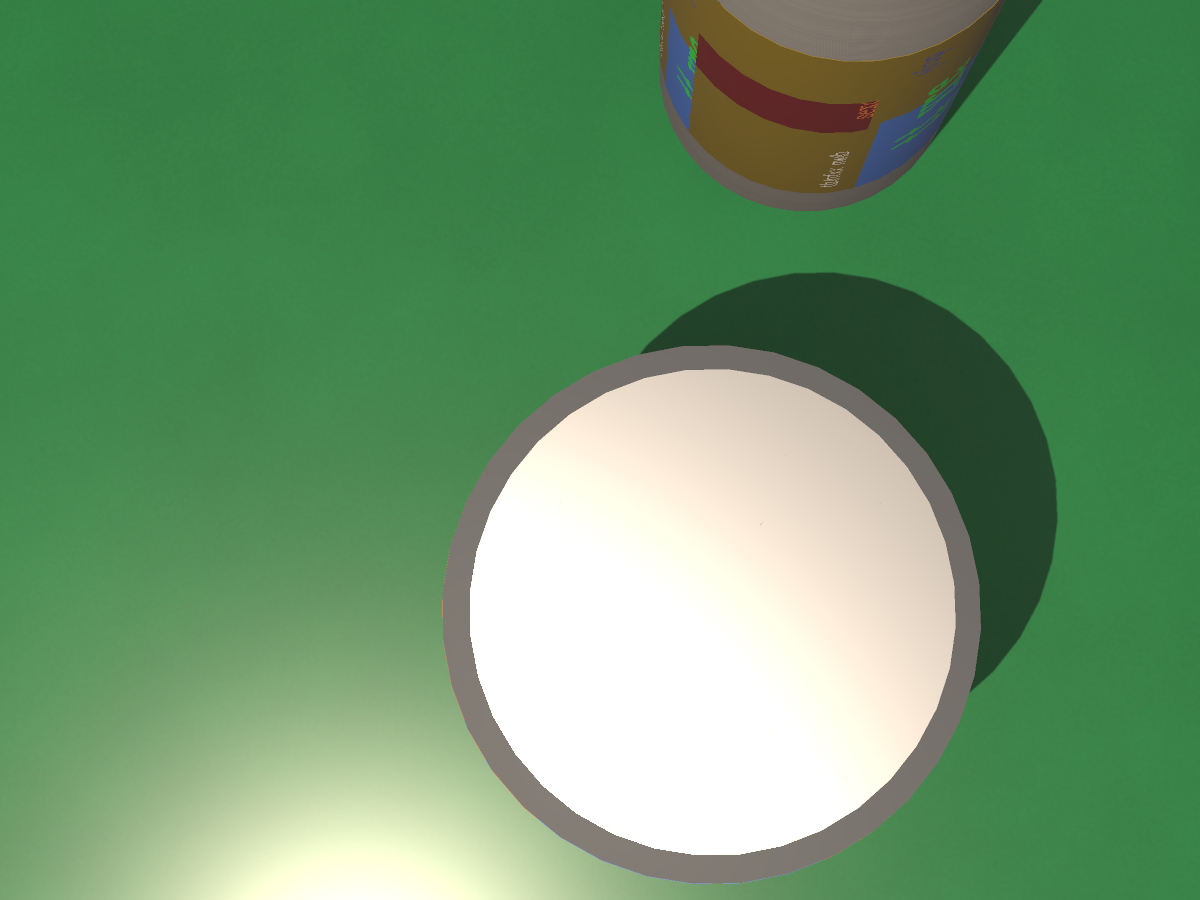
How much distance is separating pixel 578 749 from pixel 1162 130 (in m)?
0.19

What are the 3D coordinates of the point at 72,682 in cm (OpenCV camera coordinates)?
(-9.6, 4.2, 42.9)

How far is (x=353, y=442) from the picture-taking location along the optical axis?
0.43m

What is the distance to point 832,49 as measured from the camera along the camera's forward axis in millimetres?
338

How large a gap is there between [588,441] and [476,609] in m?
0.03

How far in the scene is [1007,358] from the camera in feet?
1.43

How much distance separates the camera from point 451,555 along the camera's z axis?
32.5cm

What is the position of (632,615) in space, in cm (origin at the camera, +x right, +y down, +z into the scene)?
(0.4, 2.2, 32.0)

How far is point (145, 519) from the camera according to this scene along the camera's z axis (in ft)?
1.42

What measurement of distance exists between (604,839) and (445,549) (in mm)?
123

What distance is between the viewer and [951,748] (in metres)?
0.43

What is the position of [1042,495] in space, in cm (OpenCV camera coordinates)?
(8.1, 0.8, 43.2)

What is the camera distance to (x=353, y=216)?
1.441 ft

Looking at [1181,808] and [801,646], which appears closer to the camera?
[801,646]

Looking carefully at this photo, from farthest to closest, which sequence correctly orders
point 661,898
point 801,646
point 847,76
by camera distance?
point 661,898, point 847,76, point 801,646

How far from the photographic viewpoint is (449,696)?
428 millimetres

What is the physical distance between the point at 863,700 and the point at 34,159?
20.7 centimetres

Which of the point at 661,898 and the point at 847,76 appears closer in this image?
the point at 847,76

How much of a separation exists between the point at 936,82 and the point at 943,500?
7.9 cm

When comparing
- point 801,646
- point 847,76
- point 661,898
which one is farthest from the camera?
point 661,898

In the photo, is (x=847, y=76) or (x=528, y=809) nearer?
(x=528, y=809)

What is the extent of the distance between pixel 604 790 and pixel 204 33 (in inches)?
7.59

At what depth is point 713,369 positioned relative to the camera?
0.32m
